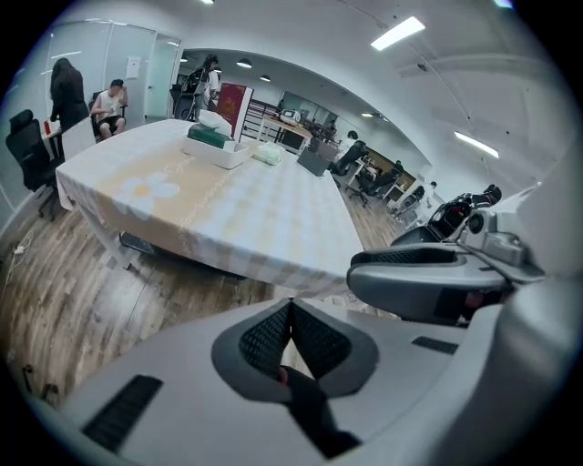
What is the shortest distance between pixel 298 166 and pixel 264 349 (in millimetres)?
772

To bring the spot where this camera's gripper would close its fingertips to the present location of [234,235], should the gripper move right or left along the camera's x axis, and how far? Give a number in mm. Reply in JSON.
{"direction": "left", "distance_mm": 123}

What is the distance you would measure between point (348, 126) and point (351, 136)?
2.953 metres

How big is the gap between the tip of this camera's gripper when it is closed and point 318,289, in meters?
0.294

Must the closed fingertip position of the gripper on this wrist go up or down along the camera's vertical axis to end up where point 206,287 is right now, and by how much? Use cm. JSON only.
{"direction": "down", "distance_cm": 31.2}

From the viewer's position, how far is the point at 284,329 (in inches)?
3.62

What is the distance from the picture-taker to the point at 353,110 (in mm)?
3896

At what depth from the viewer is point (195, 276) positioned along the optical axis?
2.674 ft

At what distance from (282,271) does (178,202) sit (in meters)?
0.285

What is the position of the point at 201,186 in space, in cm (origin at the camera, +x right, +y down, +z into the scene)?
(-23.8, -12.5, 31.8)

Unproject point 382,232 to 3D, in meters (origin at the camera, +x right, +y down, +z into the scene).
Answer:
(1.893, -0.009, 2.580)

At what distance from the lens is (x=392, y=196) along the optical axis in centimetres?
442.5

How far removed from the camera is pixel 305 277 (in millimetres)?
318

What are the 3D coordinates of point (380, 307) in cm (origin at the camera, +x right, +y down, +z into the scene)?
(5.5, 4.6, 7.0)

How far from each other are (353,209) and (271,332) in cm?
293.9

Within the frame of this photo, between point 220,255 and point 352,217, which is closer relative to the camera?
point 220,255

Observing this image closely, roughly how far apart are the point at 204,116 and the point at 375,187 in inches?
127.88

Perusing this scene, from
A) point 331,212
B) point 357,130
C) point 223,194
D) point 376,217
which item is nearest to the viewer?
point 223,194

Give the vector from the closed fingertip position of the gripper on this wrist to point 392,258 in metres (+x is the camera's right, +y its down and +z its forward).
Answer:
(0.094, -0.028, 0.011)

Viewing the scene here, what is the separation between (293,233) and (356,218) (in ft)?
7.964

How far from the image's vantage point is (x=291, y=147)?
3.512m

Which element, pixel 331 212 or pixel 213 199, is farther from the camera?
pixel 331 212

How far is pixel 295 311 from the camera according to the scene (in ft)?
0.319

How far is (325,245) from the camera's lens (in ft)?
1.180

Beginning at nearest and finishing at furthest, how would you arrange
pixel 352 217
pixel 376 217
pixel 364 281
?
1. pixel 364 281
2. pixel 352 217
3. pixel 376 217

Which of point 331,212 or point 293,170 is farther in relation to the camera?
point 293,170

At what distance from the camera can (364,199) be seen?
3.168 m
